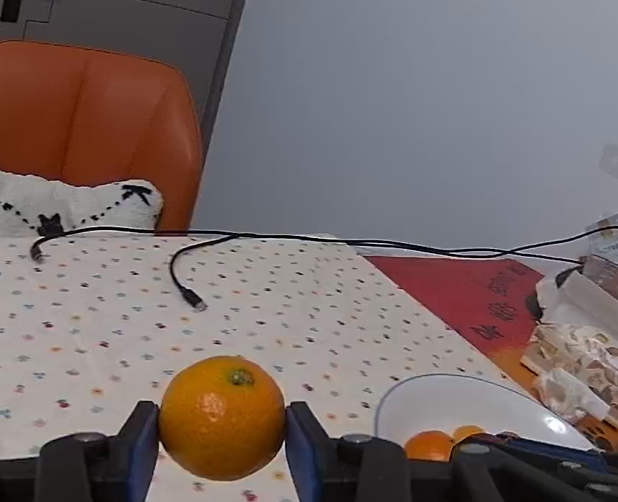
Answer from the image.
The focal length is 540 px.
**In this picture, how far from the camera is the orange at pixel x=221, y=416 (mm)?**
134 millimetres

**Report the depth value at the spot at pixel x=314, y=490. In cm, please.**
10.5 centimetres

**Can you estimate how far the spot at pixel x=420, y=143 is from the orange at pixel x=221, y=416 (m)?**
1.153 metres

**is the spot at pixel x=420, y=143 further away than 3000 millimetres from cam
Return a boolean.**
false

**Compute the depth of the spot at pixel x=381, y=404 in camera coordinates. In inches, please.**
12.9 inches

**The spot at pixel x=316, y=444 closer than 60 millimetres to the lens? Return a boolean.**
false

